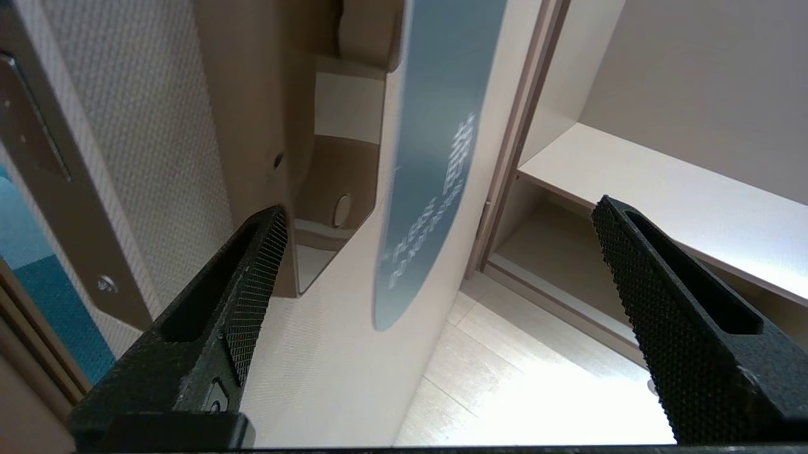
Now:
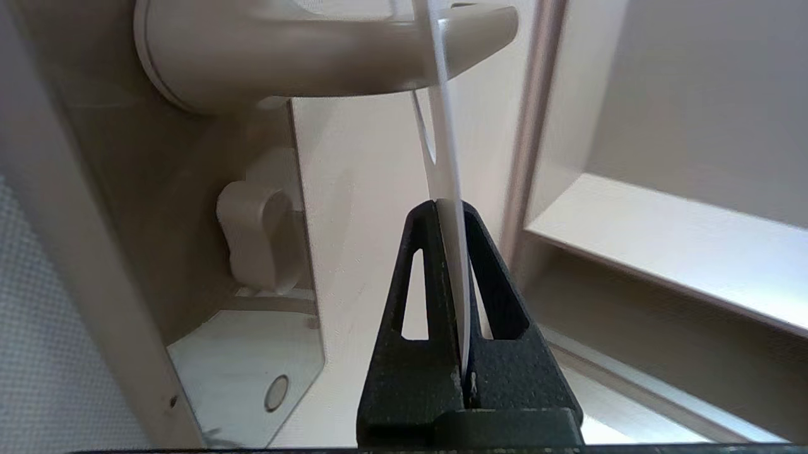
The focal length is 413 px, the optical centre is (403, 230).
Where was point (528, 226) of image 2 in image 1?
[519, 166]
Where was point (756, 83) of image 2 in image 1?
[758, 42]
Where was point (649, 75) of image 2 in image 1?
[655, 25]
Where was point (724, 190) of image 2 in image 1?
[709, 149]
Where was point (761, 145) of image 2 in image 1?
[751, 106]
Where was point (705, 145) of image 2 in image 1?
[698, 103]
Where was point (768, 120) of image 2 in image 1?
[762, 82]
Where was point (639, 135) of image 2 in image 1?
[636, 88]
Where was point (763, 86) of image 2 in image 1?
[764, 45]
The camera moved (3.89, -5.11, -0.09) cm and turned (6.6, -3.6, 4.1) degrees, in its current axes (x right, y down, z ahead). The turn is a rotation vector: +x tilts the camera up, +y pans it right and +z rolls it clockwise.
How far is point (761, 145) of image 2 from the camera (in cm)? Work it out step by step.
In image 1: (751, 106)
Lens distortion: small
Corrected for the turn = (751, 106) rotated by (-6.6, 3.6, -4.1) degrees = (777, 125)
Parallax in y = 125 - 145 = -20 px
Pixels from centre = 125 - 230 = -105 px
Depth = (focal length * move down - pixels from centre * move ahead) / parallax = (413 * (-5.11) - (-105) * (-0.09)) / (-20) = (-2110.43 - 9.45) / (-20) = -2119.88 / (-20) = 106.0 cm
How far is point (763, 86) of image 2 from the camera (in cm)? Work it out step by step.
In image 1: (764, 45)
Lens distortion: small
Corrected for the turn = (764, 45) rotated by (-6.6, 3.6, -4.1) degrees = (780, 65)
Parallax in y = 65 - 86 = -21 px
Pixels from centre = 65 - 230 = -165 px
Depth = (focal length * move down - pixels from centre * move ahead) / parallax = (413 * (-5.11) - (-165) * (-0.09)) / (-21) = (-2110.43 - 14.85) / (-21) = -2125.28 / (-21) = 101.2 cm
